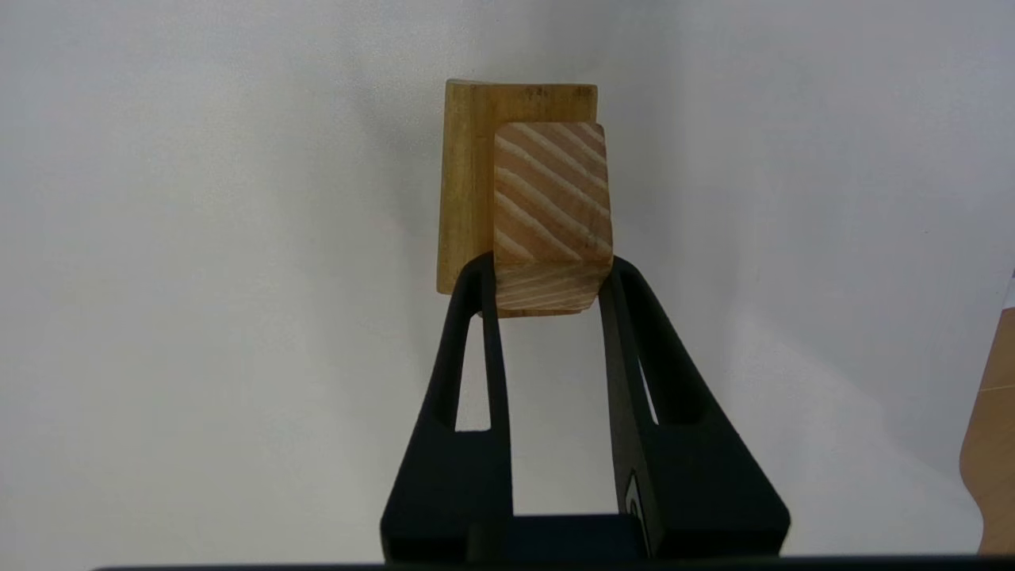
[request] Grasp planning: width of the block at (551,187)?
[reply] 2.4 cm
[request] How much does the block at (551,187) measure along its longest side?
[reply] 4.5 cm
